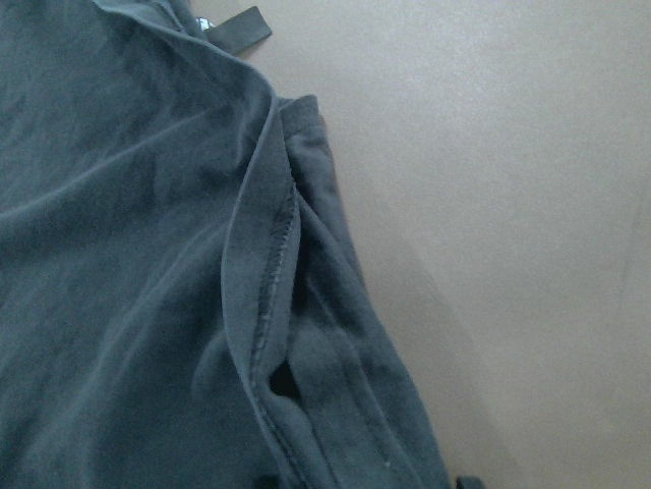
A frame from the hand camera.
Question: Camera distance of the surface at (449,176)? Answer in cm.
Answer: 17.6 cm

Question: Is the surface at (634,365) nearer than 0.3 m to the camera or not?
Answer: Yes

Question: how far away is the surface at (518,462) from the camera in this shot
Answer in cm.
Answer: 14.4 cm

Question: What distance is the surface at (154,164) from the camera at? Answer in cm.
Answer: 21.1 cm

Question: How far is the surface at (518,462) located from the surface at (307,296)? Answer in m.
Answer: 0.083 m

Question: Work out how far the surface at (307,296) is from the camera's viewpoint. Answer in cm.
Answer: 16.2 cm

